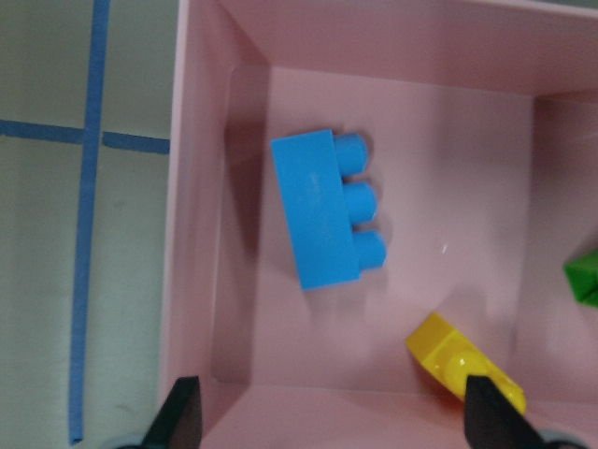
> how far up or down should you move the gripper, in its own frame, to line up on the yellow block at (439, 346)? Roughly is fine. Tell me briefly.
The gripper should go 3 cm down.
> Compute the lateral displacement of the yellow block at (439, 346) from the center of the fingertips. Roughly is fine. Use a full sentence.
Compared with the fingertips, the yellow block at (439, 346) sits off to the side by 7 cm right.
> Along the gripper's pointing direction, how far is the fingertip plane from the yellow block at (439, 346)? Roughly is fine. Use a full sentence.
Counting only the direction the gripper points, the yellow block at (439, 346) is ahead of the jaw tips by 11 cm.
